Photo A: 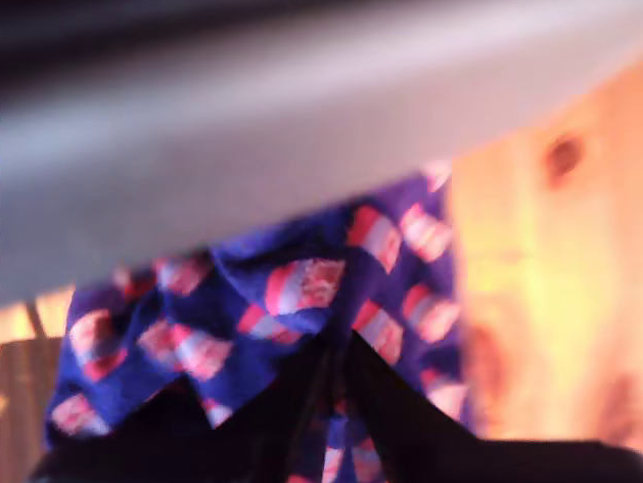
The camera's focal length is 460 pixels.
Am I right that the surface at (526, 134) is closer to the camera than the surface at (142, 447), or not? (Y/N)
N
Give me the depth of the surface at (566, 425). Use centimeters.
22.3 cm
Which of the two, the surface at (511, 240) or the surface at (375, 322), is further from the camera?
The surface at (511, 240)
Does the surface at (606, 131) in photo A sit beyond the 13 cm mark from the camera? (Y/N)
Y
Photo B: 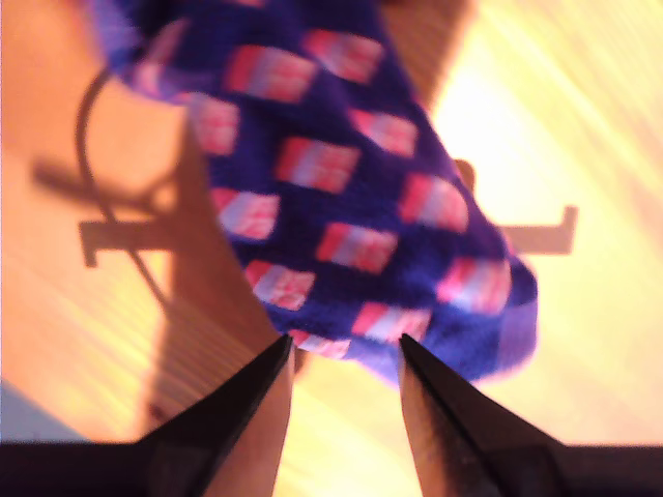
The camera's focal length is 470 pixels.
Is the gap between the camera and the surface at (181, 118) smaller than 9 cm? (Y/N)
N
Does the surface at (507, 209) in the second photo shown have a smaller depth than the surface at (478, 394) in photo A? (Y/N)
Y
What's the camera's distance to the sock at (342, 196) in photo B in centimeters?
14.2 cm
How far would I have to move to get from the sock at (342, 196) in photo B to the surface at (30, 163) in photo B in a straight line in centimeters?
12.4 cm
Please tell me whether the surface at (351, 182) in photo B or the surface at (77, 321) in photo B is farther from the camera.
The surface at (77, 321) in photo B
